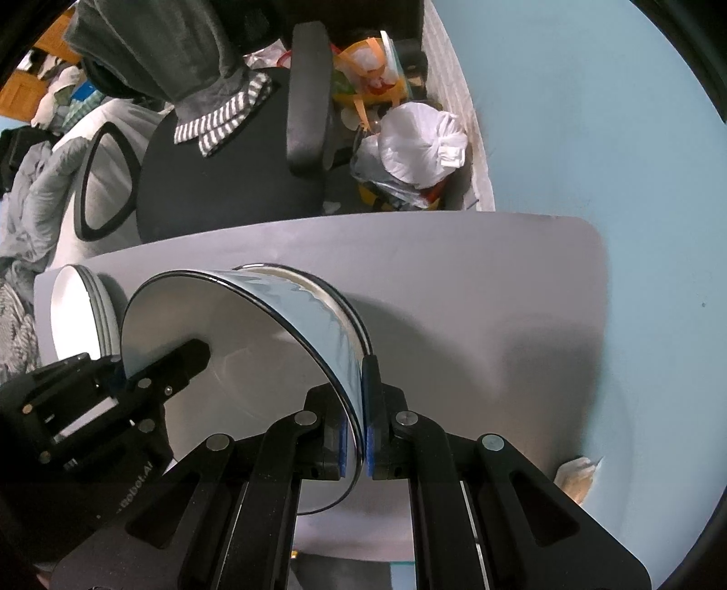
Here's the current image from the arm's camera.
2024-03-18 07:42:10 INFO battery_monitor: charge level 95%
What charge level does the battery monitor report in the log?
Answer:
95%
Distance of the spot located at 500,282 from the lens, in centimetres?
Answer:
~18.7 cm
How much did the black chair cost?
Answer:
Can't tell from the photo.
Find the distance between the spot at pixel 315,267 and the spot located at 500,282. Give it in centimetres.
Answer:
~14.0 cm
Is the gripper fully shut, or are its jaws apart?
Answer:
Slightly open, around a rim.
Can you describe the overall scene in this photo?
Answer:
A black gripper holds the rim of a round, shiny container over a pale grey tabletop, with a few white, round-rimmed items stacked to the left. Beyond the table are a black chair with dark cloth draped on it and some plastic bags, and a light blue wall runs along the right side.
